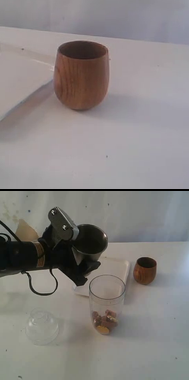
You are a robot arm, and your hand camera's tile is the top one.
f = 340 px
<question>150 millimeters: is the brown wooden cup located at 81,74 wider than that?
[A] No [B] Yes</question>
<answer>[A] No</answer>
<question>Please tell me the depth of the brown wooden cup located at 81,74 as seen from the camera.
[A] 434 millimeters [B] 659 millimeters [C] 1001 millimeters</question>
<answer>[A] 434 millimeters</answer>
